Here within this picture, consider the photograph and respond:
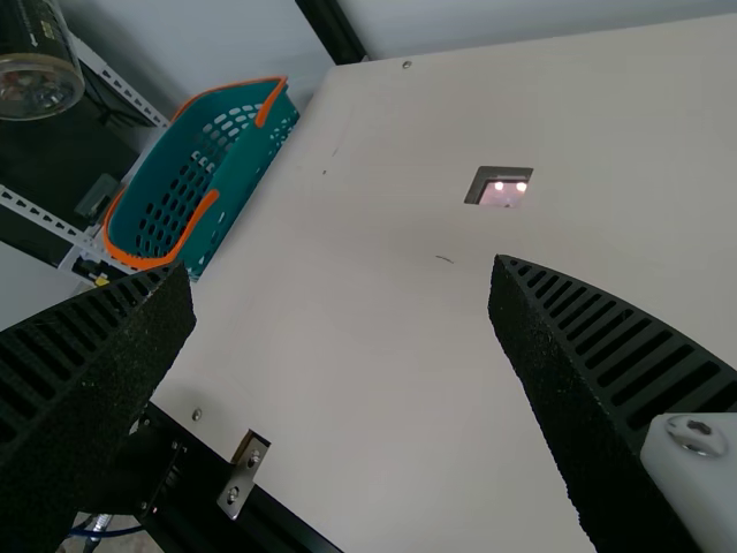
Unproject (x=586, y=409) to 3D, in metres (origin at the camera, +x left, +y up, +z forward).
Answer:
(-0.036, -0.022, 0.075)

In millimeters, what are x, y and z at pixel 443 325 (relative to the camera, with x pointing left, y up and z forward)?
(-71, -47, 435)

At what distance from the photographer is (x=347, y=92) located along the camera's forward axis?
0.71 metres

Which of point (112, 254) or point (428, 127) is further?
point (112, 254)

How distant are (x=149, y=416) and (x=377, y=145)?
46.4 centimetres

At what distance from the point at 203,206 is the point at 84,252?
3.503 feet

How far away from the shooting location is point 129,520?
20.78 inches

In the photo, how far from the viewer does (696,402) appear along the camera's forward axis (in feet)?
0.22

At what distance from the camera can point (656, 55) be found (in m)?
0.46

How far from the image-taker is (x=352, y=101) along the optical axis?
69.3 cm

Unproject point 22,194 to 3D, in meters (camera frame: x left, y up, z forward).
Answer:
(0.810, 0.191, 1.043)

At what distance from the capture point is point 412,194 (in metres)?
0.54

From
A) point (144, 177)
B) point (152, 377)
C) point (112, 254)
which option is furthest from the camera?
point (144, 177)

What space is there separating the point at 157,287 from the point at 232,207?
61.8cm

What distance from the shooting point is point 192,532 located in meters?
0.48

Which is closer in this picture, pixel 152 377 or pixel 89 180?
pixel 152 377

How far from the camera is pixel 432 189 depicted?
0.52m

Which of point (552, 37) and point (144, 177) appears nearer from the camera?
point (552, 37)

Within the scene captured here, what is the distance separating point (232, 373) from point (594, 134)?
480mm

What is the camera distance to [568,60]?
51.7 cm

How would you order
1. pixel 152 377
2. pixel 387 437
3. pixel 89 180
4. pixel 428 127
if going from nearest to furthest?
1. pixel 152 377
2. pixel 387 437
3. pixel 428 127
4. pixel 89 180

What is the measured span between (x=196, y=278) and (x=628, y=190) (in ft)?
1.89

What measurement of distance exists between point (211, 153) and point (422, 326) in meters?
0.65
